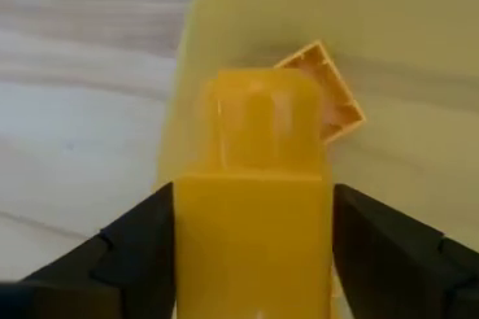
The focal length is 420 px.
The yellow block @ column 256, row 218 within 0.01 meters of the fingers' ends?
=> nope
